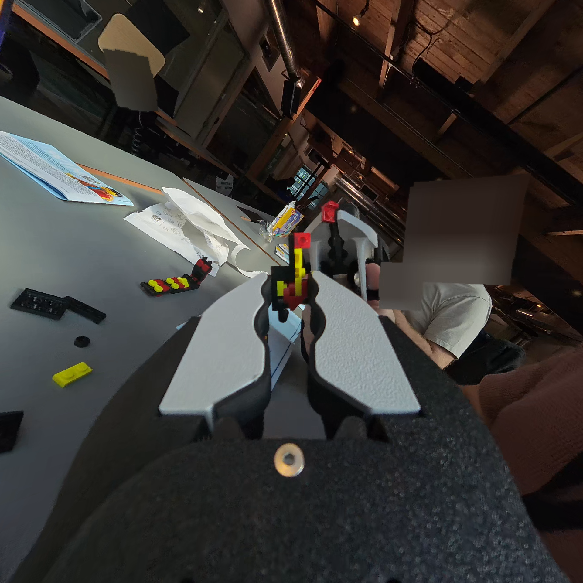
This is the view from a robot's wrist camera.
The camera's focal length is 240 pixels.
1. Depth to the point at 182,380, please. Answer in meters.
0.07 m
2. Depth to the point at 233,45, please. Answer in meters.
4.44 m
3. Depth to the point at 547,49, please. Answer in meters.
2.33 m
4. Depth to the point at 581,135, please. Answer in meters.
2.66 m
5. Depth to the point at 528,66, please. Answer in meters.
2.57 m
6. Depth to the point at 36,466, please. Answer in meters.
0.11 m
